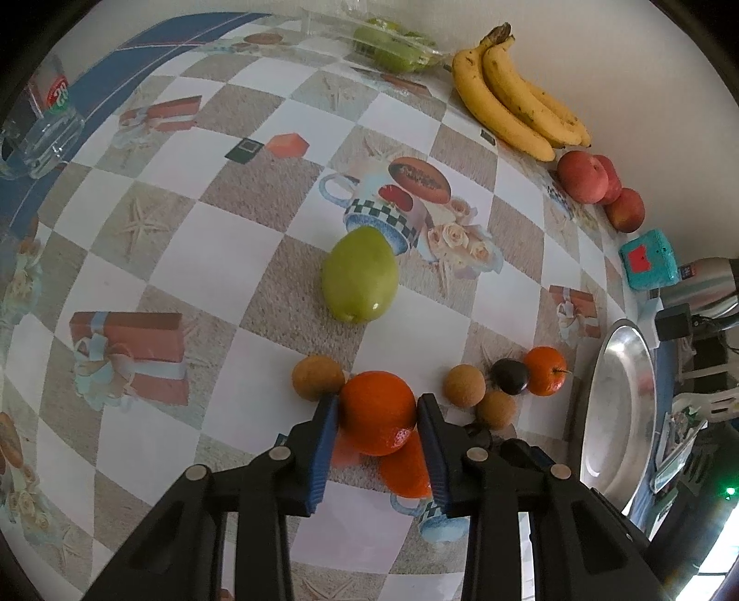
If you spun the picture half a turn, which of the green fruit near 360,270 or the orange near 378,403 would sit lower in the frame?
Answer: the green fruit
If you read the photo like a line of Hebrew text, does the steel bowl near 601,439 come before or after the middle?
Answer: before
